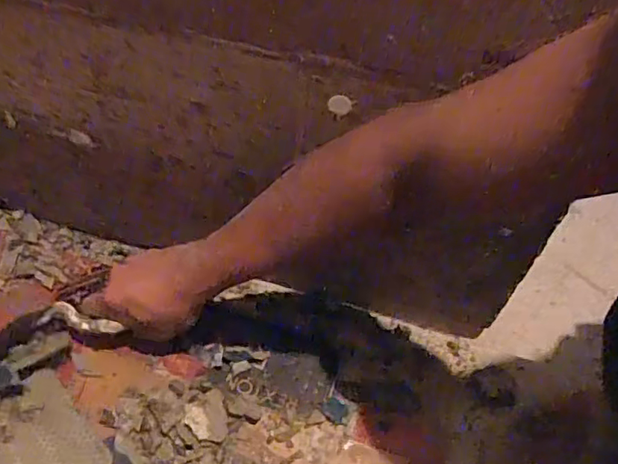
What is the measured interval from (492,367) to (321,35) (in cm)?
40.1

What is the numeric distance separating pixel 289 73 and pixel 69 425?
38.3 centimetres

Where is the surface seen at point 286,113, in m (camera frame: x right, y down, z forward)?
(-0.020, -0.094, 0.477)

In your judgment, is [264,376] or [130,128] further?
[264,376]

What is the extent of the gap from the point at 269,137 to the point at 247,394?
257 millimetres

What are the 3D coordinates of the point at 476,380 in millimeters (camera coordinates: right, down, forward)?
(179, 162, 605)

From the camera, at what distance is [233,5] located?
412 millimetres

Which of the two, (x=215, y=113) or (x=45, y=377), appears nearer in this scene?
(x=215, y=113)

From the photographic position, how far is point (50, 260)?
646 mm

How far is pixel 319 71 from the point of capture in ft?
1.450

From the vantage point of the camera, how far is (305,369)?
0.592m

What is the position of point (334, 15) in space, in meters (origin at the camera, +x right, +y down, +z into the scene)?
(0.015, -0.143, 0.402)

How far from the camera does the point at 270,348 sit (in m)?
0.600

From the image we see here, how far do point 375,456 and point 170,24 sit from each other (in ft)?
1.378

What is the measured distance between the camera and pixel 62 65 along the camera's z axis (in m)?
0.488

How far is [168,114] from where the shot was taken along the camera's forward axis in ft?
1.629

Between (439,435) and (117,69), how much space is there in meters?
0.454

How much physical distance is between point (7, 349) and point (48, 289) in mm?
105

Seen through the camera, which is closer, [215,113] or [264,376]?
[215,113]

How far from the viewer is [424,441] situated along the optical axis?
1.797 feet

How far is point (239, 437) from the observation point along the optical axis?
0.527 m
